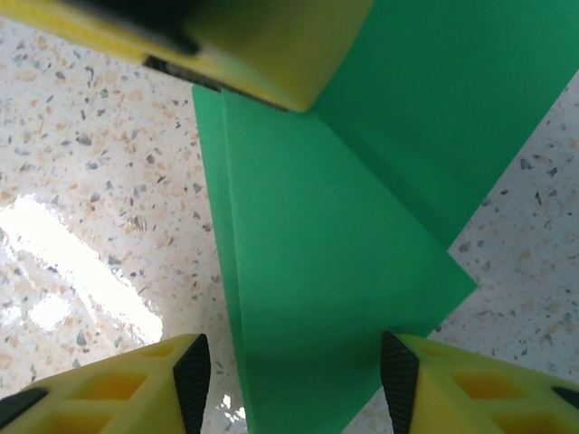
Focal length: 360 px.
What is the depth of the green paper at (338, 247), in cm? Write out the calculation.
Actual size ≈ 6.3 cm
Edge pixels: (222, 267), (428, 232)
Size in pixels = √((428 − 222)² + (267 − 232)²) = 209 px
Distance from the camera = focal length × actual size / size in pixels = 360 × 6.3 / 209 = 10.9 cm
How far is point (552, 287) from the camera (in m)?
0.116
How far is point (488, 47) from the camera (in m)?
0.115
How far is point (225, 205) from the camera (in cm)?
10.8
